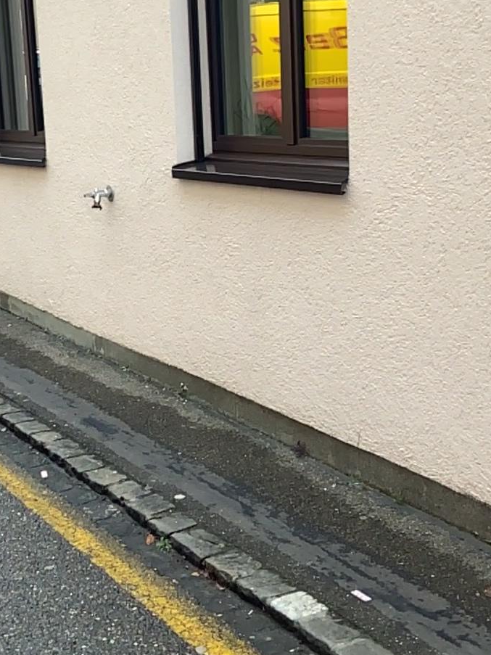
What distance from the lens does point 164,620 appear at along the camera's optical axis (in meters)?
3.27

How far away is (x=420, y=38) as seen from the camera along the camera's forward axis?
350cm

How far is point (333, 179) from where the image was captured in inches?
161

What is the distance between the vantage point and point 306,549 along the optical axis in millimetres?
3664

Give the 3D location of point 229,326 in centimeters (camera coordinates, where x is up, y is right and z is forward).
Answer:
(0, -6, 470)

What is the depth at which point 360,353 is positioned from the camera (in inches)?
159

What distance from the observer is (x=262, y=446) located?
178 inches

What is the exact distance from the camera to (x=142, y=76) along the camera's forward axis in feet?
16.0

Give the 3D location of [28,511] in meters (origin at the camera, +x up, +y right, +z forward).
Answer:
(-0.64, -0.76, 4.02)

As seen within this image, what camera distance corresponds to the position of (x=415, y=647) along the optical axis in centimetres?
308

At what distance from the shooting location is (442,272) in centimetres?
361
